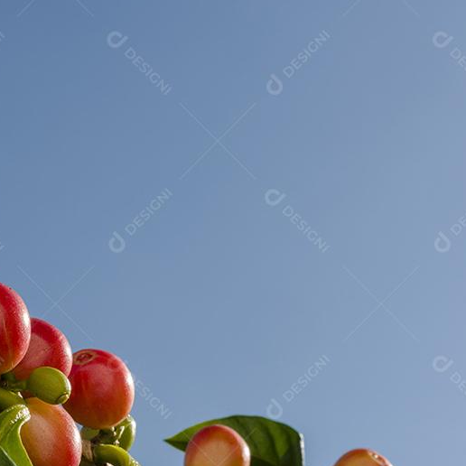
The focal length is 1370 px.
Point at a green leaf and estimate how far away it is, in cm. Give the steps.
Location: (260, 442)
Edge pixels: (168, 438), (303, 453)
Size in the image = sqrt((303 - 168)^2 + (453 - 438)^2) = 136 px
Actual size ≈ 2.9 cm
Distance from the camera = focal length * actual size / size in the image = 1370 * 2.9 / 136 = 29.2 cm
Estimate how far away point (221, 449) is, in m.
0.239
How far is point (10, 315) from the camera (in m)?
0.193
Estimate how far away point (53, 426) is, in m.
0.196
